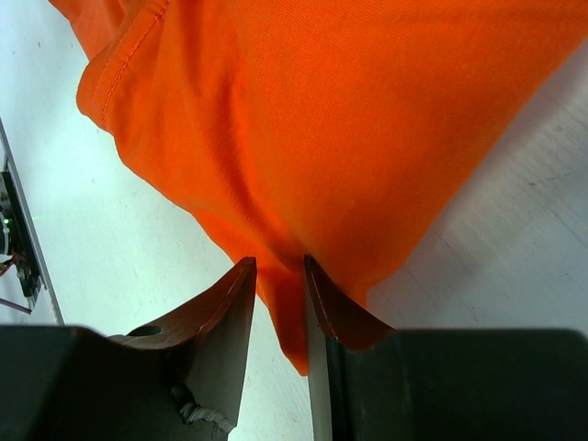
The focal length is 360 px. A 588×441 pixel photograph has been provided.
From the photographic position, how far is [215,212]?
167 millimetres

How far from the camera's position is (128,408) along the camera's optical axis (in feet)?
0.14

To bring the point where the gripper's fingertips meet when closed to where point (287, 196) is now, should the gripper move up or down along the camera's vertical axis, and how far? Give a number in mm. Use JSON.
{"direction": "up", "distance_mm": 28}

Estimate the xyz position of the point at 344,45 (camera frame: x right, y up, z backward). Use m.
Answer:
(0.016, 0.058, -0.116)

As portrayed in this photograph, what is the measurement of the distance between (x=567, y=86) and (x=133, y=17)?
18.1cm

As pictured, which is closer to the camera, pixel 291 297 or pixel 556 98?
pixel 556 98

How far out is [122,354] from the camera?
1.61 inches

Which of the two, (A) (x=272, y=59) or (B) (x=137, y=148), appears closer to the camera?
(A) (x=272, y=59)

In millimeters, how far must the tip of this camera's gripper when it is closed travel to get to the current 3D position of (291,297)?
16

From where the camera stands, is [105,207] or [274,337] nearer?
[274,337]

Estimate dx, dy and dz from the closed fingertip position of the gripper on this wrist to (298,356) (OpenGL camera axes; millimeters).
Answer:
(8, -38, -2)

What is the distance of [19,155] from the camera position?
0.51 metres

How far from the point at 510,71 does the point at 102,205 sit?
0.31 metres

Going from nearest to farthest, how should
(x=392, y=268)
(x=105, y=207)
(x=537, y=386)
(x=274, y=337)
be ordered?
(x=537, y=386), (x=392, y=268), (x=274, y=337), (x=105, y=207)

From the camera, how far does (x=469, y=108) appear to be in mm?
102

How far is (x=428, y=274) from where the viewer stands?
122 mm

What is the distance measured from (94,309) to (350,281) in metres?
0.32

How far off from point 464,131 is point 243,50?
0.282 feet

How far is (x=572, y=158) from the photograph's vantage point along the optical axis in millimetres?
93

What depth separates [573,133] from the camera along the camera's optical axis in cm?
9.3

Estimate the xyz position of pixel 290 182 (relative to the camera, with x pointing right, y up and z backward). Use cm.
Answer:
(-0.1, 1.6, -13.4)

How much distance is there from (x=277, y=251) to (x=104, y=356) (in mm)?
115

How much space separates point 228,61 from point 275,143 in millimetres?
43

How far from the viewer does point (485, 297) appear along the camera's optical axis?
0.11 meters

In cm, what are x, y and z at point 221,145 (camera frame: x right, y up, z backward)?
(-3.0, 3.4, -15.0)

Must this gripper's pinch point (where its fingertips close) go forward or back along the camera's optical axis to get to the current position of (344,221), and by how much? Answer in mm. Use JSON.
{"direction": "back", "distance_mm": 23}

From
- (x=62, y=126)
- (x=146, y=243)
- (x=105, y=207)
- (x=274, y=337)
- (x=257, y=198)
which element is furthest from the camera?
(x=62, y=126)
